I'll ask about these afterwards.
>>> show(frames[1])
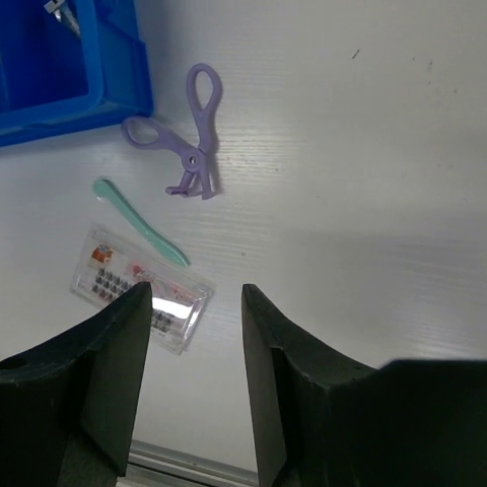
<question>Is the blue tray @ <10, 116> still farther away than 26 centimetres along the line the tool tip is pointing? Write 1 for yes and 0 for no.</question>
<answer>0</answer>
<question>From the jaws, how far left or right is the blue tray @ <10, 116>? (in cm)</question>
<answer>12.8 centimetres left</answer>
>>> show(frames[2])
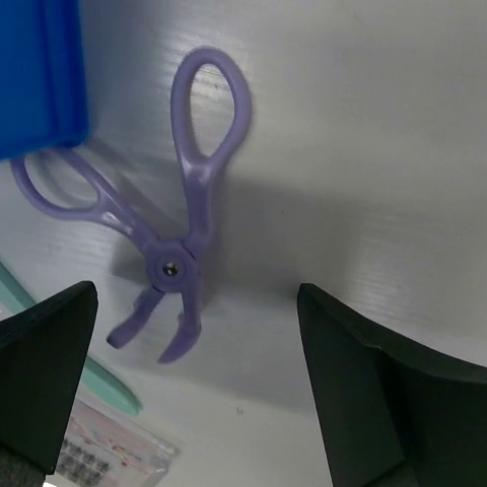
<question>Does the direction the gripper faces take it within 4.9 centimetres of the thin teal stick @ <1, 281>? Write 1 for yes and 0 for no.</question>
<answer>0</answer>
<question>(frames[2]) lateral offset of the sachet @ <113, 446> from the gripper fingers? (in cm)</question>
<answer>4.2 centimetres left</answer>
